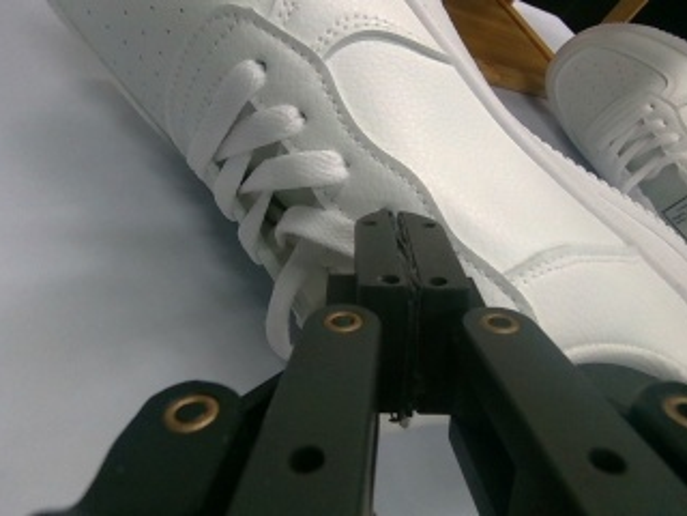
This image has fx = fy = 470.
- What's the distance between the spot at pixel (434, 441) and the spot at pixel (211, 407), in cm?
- ~13.7 centimeters
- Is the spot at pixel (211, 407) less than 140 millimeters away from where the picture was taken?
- Yep.
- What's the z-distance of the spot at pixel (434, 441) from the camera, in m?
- I'd estimate 0.178 meters.
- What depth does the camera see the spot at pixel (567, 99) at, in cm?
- Its depth is about 37.6 centimeters.
